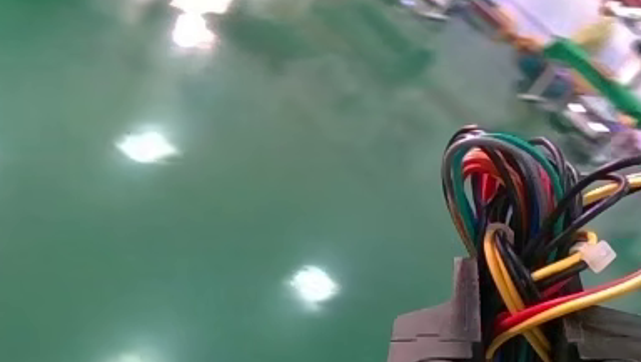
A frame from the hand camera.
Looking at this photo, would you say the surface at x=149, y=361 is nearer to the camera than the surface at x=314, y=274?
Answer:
yes
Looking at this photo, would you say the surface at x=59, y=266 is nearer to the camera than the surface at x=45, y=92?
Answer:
yes
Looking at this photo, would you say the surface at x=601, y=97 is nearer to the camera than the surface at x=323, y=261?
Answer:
no
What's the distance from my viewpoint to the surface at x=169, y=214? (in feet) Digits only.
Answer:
6.7
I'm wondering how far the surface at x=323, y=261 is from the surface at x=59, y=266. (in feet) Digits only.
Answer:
2.4
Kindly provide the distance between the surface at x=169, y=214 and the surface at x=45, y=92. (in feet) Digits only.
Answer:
1.7
